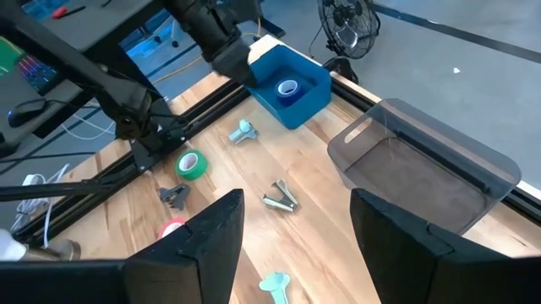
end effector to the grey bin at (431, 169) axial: 285 mm
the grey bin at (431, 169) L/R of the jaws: right
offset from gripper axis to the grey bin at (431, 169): 224 mm to the right and 112 mm down
